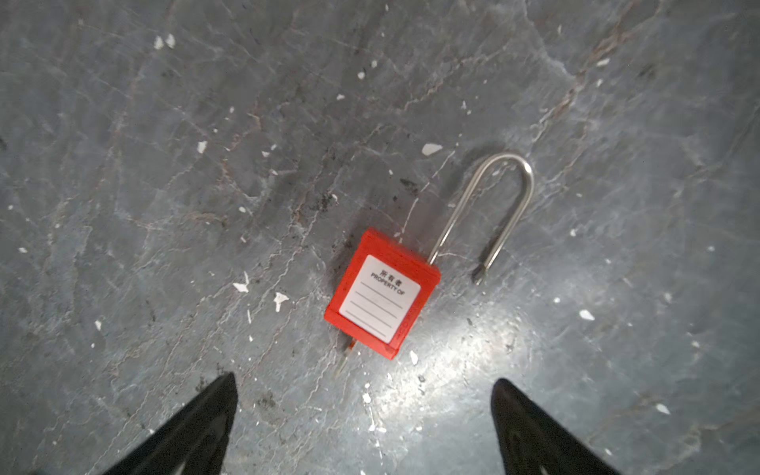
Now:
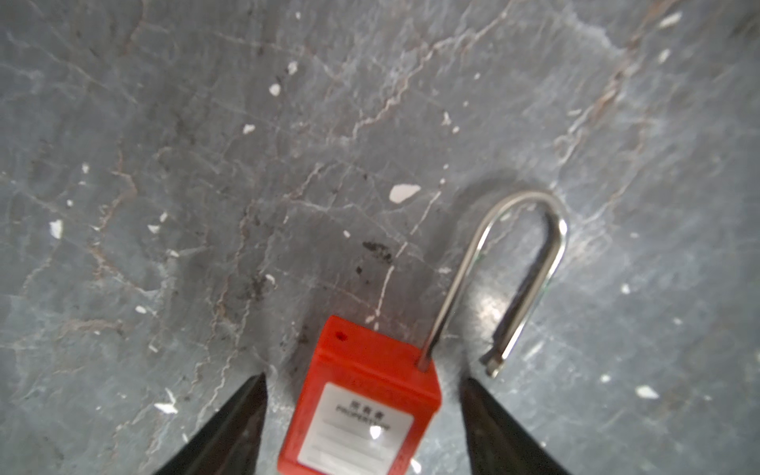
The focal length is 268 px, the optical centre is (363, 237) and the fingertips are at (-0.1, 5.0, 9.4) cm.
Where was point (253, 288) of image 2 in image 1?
[321, 203]
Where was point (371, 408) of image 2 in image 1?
[394, 277]
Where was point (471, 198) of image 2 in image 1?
[474, 157]
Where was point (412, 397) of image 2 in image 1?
[422, 271]
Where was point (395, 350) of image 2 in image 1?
[413, 254]
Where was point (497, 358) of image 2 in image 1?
[482, 271]
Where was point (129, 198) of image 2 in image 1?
[254, 132]
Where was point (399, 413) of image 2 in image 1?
[412, 282]
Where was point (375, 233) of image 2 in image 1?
[409, 173]
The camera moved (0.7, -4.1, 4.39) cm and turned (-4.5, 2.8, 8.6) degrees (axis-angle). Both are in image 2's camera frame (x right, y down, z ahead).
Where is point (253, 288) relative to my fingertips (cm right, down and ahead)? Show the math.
Same point in image 1: (321, 203)
Lens distortion: small
With the camera's turn undone = (321, 203) rotated by (4.5, -2.8, -8.6) degrees = (301, 189)
Disparity in y = 189 − 288 = -99 px
Pixels from centre = 189 − 237 = -48 px
Depth = (focal length × move down − pixels from centre × move ahead) / disparity = (268 × (-4.1) − (-48) × 4.39) / (-99) = (-1098.8 − (-210.72)) / (-99) = -888.08 / (-99) = 9.0 cm
Right of the camera = (x − centre x) × depth / focal length = (253 − 363) × 9.0 / 268 = -3.7 cm
Down from the camera = (y − centre y) × depth / focal length = (288 − 237) × 9.0 / 268 = 1.7 cm
From the fingertips = (right, down, depth) − fingertips = (-3.7, 1.7, 9.0) − (-0.1, 5.0, 9.4) = (-3.6, -3.3, -0.4) cm
Between the fingers? no
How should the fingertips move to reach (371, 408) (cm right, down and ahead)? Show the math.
Same point in image 1: (394, 277)
Lens distortion: small
With the camera's turn undone = (394, 277) rotated by (4.5, -2.8, -8.6) degrees = (385, 252)
Disparity in y = 252 − 408 = -156 px
Pixels from centre = 252 − 237 = 15 px
Depth = (focal length × move down − pixels from centre × move ahead) / disparity = (268 × (-4.1) − 15 × 4.39) / (-156) = (-1098.8 − 65.85) / (-156) = -1164.65 / (-156) = 7.5 cm
Right of the camera ≈ 0.2 cm
Down from the camera ≈ 4.5 cm
From the fingertips = (right, down, depth) − fingertips = (0.2, 4.5, 7.5) − (-0.1, 5.0, 9.4) = (0.3, -0.5, -1.9) cm
Between the fingers? maybe
